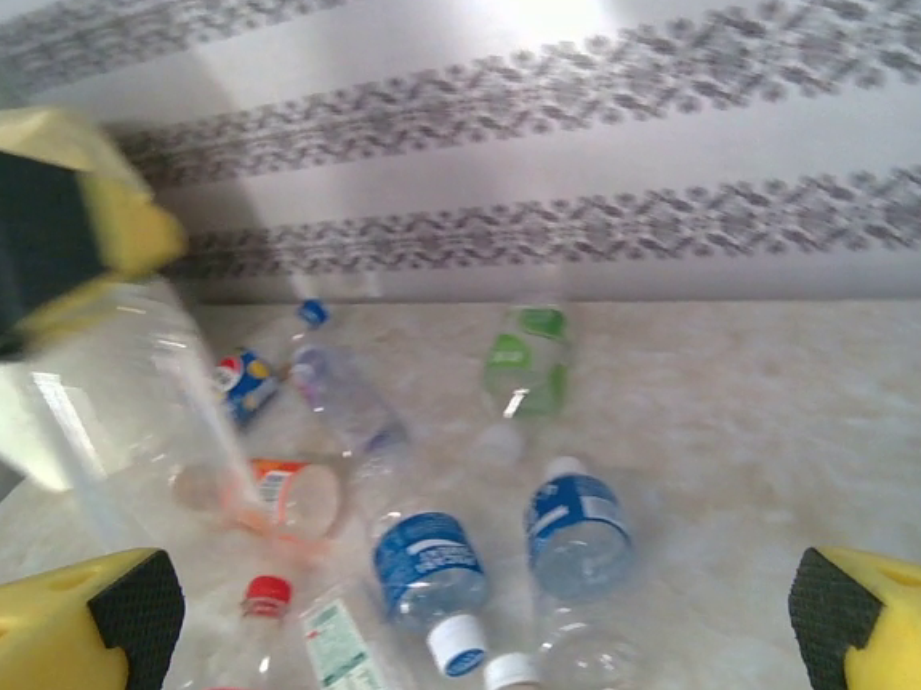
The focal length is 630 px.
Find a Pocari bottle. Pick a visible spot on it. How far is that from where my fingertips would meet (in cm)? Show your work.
Where the fingertips would meet: pixel (488, 579), depth ≈ 9.3 cm
Pocari bottle: pixel (428, 567), depth ≈ 37.2 cm
Forward = object depth - fingertip depth = 37.2 - 9.3 = 27.9 cm
Right of the fingertips ≈ -3.4 cm
Down from the fingertips ≈ 9.8 cm
Straight-line distance = √(forward² + right² + down²) = √(27.9² + (-3.4)² + 9.8²) = 29.8 cm
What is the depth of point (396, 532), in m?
0.396
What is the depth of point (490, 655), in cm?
38.4
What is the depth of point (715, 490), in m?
0.422
